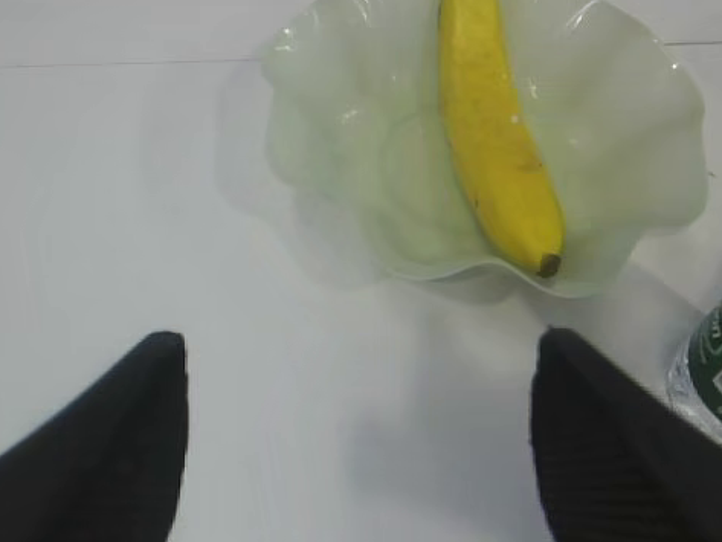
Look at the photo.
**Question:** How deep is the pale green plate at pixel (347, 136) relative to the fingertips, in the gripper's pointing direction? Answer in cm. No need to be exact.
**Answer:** 29

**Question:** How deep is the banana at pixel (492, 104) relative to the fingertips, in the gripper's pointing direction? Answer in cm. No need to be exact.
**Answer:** 28

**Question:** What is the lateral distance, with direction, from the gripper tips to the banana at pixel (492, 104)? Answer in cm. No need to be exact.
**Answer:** 7 right

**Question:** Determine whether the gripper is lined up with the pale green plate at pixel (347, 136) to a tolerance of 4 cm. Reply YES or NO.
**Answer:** NO

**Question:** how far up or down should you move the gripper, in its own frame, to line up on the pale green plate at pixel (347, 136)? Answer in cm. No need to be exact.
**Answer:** 5 down

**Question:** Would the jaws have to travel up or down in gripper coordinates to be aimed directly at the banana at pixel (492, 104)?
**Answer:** down

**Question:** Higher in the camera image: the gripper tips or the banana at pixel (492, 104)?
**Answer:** the banana at pixel (492, 104)

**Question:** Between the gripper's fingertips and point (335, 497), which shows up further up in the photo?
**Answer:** the gripper's fingertips

